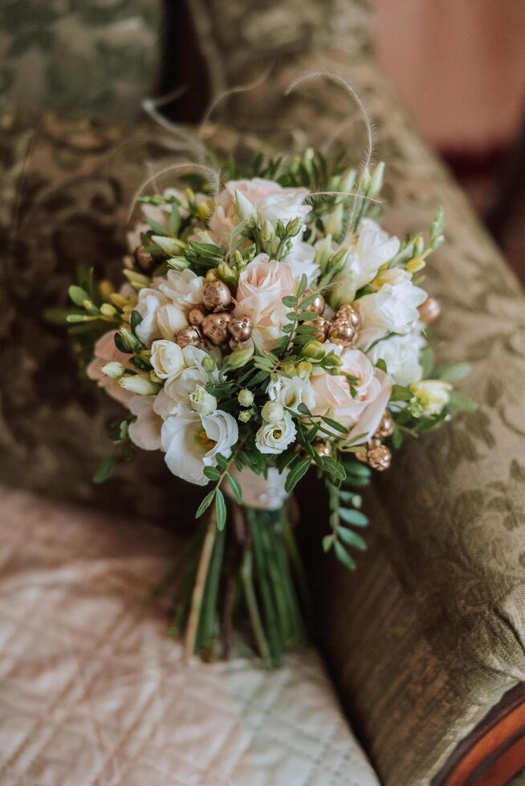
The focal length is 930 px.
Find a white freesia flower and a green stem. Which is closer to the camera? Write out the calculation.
White freesia flower: at (364, 261), depth ≈ 54.4 cm
Green stem: at (254, 608), depth ≈ 70.6 cm
Depths: 54.4 < 70.6
Answer: white freesia flower
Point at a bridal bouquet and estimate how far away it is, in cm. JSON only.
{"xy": [263, 370], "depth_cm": 51.9}
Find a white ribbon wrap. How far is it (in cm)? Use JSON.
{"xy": [260, 488], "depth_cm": 62.2}
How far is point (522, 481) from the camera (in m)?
0.590
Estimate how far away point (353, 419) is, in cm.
54.9
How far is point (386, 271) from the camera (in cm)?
54.6
